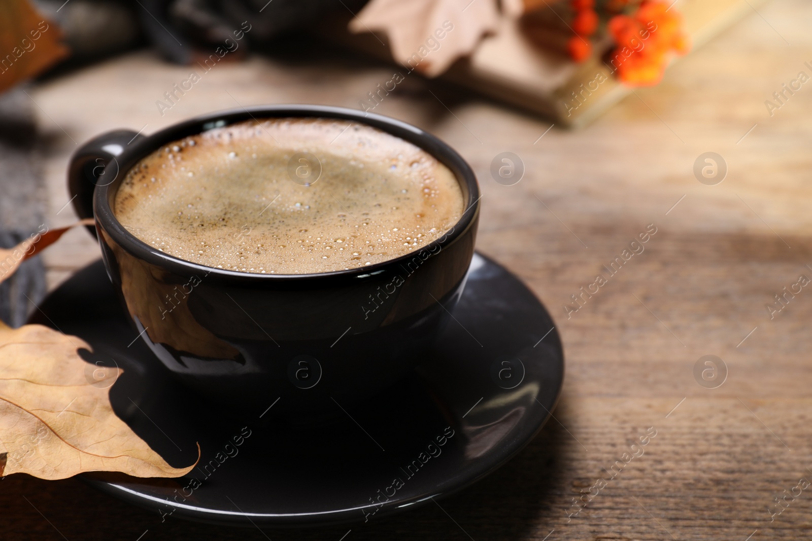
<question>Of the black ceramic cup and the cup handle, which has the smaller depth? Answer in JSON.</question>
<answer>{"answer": "black ceramic cup"}</answer>
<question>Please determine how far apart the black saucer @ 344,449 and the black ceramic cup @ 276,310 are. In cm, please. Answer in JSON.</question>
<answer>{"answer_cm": 4.1}</answer>
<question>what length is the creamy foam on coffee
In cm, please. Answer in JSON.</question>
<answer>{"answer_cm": 8.9}</answer>
